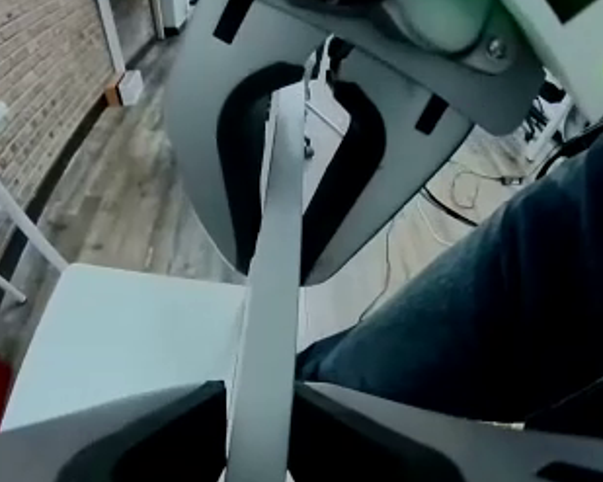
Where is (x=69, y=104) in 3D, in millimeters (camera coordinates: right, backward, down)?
(-1200, -1180, -739)

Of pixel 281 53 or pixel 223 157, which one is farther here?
pixel 223 157

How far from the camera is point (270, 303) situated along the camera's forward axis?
0.320 feet

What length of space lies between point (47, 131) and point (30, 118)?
0.135 m

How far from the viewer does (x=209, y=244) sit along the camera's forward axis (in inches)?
43.22

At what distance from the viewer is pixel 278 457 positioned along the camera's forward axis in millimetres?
72

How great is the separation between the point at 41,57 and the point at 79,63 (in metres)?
0.333

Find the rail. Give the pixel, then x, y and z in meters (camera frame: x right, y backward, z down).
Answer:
(266,301), at (-0.012, -0.098, 0.020)

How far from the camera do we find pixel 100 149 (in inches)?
52.42

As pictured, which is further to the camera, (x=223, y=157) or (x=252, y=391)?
(x=223, y=157)

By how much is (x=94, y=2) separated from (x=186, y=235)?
162.2 cm

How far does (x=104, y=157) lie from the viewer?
1.297 metres

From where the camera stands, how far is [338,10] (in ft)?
0.214

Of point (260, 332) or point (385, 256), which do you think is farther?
point (385, 256)

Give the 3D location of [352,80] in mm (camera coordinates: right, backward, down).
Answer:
(17, -85, -49)

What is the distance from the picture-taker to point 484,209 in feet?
4.876

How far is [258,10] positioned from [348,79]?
1.30 inches

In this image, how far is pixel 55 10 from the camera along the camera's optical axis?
90.4 centimetres
